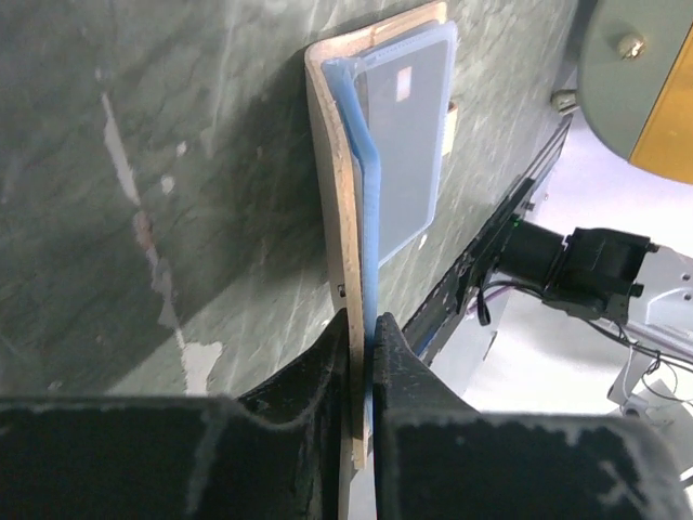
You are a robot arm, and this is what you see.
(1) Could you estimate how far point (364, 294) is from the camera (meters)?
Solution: ~0.127 meters
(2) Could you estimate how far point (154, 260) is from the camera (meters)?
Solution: ~0.120 meters
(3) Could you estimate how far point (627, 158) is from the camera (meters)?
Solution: ~0.444 meters
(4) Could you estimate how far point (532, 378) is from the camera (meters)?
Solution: ~1.057 meters
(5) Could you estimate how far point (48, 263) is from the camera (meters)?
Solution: ~0.098 meters
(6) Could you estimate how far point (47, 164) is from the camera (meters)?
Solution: ~0.090 meters
